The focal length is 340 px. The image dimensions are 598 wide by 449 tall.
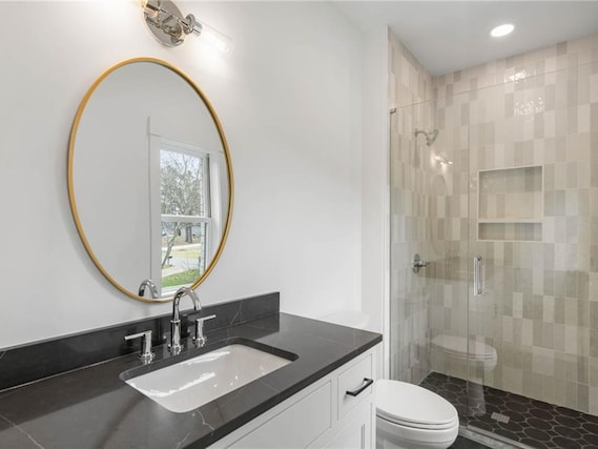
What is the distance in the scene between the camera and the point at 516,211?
227cm

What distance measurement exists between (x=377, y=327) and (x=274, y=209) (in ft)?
3.90

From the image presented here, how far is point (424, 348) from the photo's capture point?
248 centimetres

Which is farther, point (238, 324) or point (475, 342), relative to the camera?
point (475, 342)

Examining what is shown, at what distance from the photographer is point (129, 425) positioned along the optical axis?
702mm

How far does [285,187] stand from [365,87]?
1.13 meters

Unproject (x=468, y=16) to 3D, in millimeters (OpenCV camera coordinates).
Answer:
(1123, -1380, 2229)

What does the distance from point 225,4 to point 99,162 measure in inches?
34.9

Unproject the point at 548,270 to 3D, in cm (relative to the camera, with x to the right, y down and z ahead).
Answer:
(161, 30, 217)

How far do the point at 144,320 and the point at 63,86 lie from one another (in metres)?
0.75

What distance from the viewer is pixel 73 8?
3.24 ft

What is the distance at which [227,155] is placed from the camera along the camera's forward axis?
143cm

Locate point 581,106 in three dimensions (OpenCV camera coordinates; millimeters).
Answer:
(1760, -733, 2083)

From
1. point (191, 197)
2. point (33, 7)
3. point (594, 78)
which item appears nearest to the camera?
point (33, 7)

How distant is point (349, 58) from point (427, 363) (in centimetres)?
222

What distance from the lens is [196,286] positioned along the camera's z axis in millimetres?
1302

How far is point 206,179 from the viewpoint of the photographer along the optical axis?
135cm

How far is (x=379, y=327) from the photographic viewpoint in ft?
7.51

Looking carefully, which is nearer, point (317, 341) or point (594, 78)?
point (317, 341)

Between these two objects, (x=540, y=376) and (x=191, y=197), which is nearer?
(x=191, y=197)

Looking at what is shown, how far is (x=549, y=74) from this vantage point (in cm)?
209

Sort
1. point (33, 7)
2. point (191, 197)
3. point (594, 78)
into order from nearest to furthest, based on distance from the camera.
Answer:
point (33, 7)
point (191, 197)
point (594, 78)

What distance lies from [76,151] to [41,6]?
39cm
